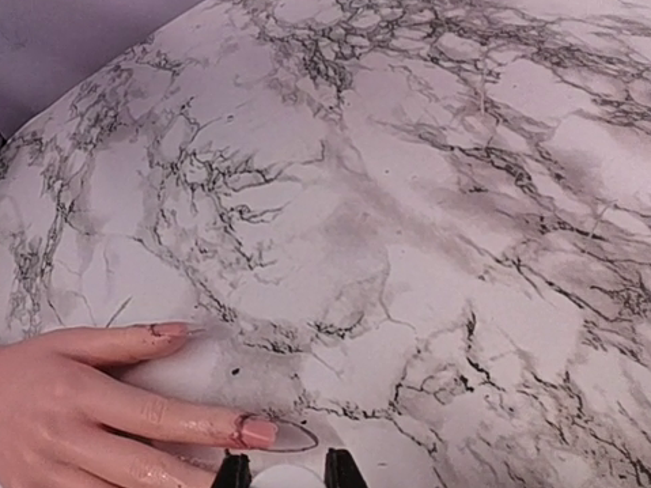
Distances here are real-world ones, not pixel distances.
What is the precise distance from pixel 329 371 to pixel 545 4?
275mm

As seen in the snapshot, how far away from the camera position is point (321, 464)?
0.142 meters

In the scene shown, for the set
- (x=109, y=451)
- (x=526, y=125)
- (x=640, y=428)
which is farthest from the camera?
(x=526, y=125)

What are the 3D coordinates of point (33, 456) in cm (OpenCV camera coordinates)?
(-11.1, 8.3, 14.3)

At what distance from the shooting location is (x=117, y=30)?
538mm

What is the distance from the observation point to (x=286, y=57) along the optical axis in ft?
1.072

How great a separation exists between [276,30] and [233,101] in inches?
3.98

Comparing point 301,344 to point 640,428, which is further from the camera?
point 301,344

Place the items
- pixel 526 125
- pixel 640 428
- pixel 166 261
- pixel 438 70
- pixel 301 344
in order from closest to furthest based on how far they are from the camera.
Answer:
pixel 640 428, pixel 301 344, pixel 526 125, pixel 166 261, pixel 438 70

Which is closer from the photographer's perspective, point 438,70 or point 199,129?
point 438,70

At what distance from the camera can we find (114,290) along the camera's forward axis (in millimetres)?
230

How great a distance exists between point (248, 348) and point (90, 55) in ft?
1.780

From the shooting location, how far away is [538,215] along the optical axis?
0.174 meters

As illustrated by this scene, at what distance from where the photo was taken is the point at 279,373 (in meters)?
0.169

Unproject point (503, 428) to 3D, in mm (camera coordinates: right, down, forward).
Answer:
(56, 57, 131)

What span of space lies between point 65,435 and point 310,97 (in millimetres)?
228

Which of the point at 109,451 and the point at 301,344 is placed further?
the point at 301,344

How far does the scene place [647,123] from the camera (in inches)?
7.11

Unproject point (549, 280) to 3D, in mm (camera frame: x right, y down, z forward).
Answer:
(81, 13, 156)

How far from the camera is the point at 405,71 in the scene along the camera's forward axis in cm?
26.5

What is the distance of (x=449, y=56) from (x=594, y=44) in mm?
90

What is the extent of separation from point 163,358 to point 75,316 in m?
0.077

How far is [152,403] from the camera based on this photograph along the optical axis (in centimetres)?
15.1
